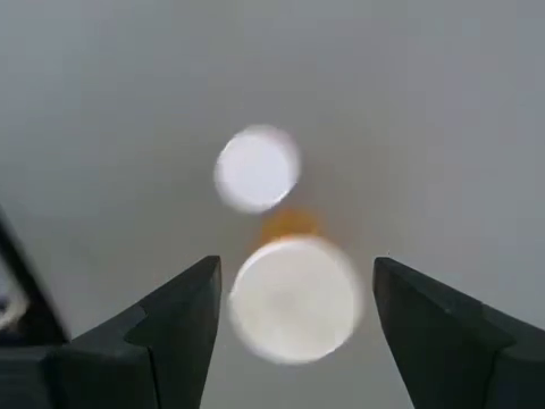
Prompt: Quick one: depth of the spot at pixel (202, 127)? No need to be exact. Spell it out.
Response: eighteen centimetres

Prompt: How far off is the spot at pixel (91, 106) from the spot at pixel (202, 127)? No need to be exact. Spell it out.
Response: six centimetres

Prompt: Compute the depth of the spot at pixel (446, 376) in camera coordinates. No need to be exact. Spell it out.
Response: seven centimetres

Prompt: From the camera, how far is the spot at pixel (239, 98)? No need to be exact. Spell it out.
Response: eighteen centimetres

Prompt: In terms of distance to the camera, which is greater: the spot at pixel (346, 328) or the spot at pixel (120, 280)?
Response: the spot at pixel (120, 280)

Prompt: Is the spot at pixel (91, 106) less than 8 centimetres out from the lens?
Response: nope

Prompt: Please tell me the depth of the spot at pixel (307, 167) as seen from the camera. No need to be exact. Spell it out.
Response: eighteen centimetres

